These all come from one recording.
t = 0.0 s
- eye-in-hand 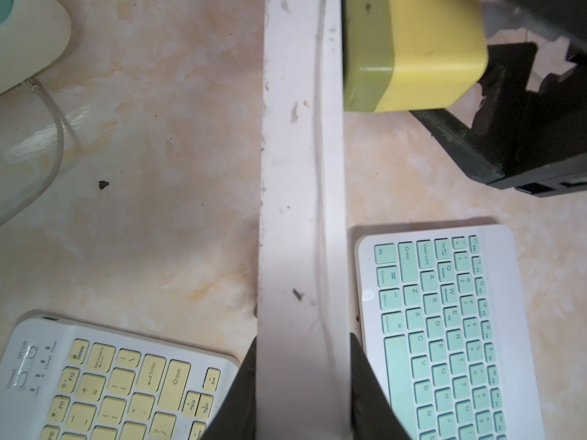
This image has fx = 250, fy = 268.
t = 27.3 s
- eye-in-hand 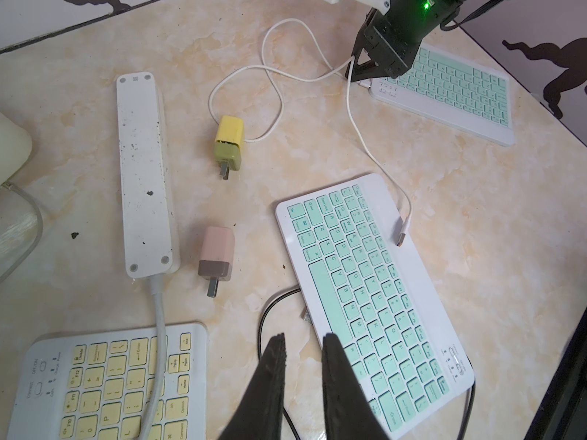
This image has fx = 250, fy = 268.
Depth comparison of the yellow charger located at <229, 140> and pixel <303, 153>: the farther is pixel <303, 153>.
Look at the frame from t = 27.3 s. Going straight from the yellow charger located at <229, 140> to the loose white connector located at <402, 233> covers 9.1 inches.
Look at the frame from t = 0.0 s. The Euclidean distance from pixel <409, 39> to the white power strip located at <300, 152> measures 1.8 inches.
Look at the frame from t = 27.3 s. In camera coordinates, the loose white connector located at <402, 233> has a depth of 12.0 inches.
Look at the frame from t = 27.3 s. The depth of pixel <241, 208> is 11.5 inches.
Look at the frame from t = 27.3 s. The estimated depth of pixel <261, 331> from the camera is 10.1 inches.
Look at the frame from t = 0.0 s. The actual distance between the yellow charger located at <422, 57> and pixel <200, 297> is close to 7.2 inches.
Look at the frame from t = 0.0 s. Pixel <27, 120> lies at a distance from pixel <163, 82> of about 3.8 inches.
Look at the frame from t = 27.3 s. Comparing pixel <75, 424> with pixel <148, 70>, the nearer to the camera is pixel <75, 424>.
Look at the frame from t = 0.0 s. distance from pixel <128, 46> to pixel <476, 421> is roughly 15.4 inches
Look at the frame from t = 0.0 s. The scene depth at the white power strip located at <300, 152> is 2.6 inches.
